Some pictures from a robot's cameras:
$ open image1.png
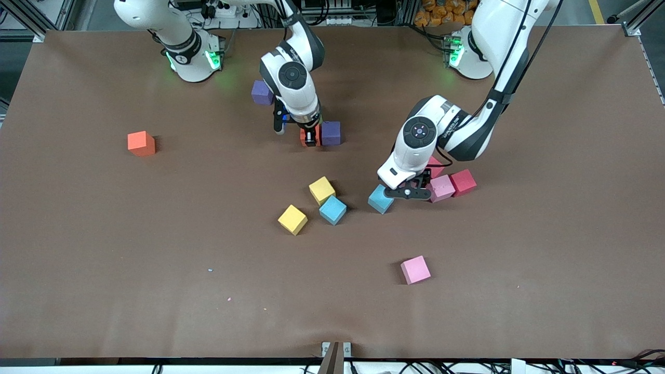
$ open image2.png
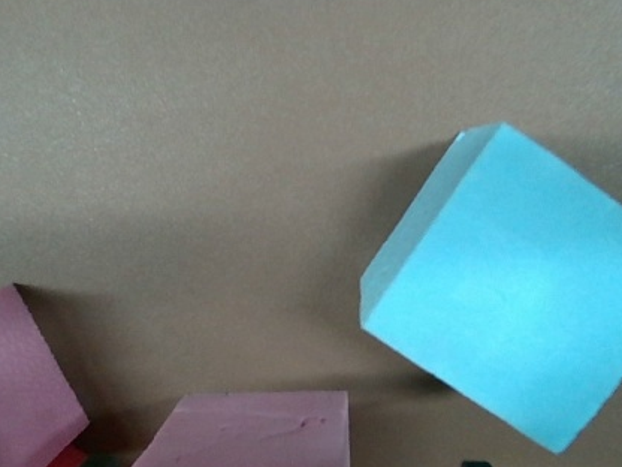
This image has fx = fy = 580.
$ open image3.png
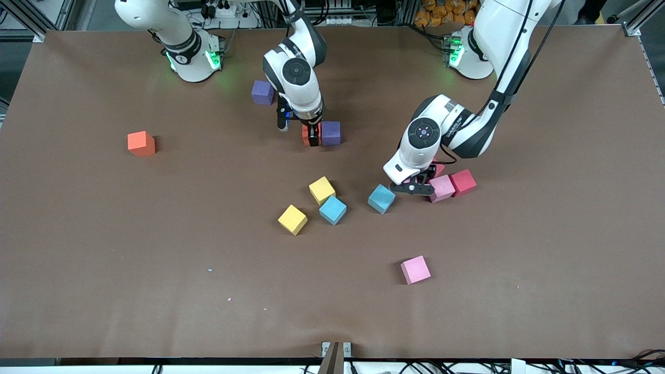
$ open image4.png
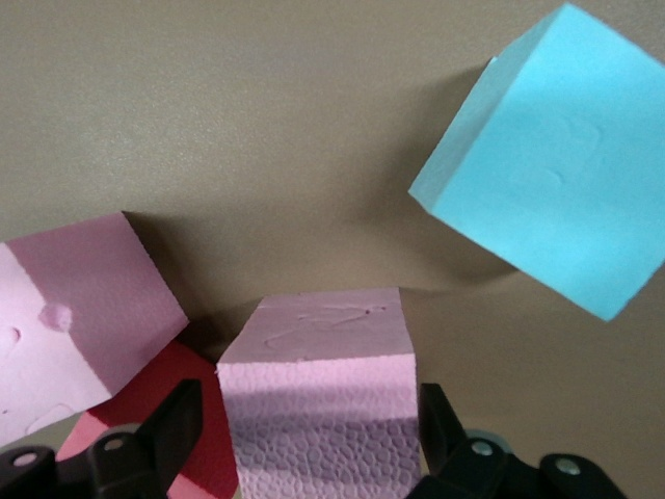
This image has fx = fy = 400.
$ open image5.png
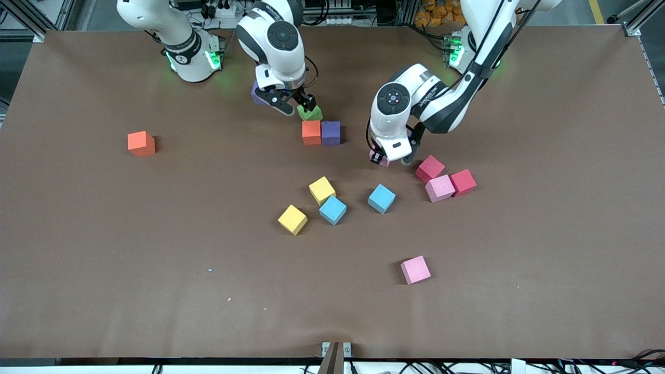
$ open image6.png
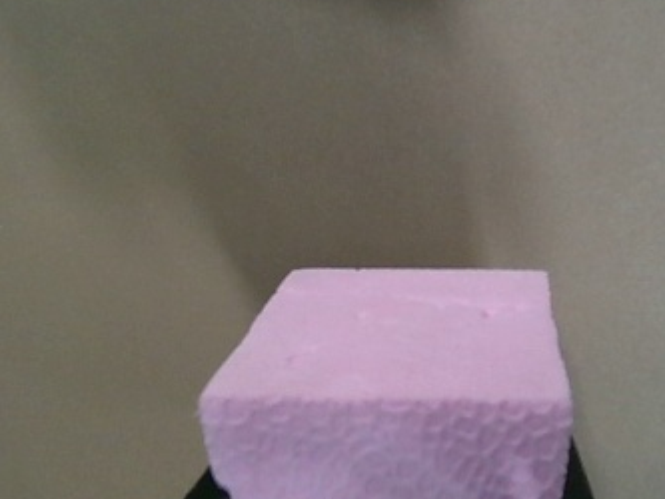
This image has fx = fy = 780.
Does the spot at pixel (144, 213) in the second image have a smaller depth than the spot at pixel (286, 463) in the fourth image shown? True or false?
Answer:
false
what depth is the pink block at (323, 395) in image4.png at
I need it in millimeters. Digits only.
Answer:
121
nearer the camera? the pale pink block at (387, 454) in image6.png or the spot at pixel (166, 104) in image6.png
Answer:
pale pink block at (387, 454) in image6.png
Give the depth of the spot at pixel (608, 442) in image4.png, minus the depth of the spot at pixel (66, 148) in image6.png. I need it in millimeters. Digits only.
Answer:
-73
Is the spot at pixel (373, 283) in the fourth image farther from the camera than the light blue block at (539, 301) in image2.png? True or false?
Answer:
true
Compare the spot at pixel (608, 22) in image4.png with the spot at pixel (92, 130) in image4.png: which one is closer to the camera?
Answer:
spot at pixel (608, 22) in image4.png
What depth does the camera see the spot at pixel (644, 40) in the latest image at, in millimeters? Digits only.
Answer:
199
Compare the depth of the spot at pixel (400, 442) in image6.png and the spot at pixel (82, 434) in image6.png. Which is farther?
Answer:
spot at pixel (82, 434) in image6.png
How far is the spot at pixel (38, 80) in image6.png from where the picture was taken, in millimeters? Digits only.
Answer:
257
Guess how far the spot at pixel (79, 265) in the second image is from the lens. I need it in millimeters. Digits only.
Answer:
208
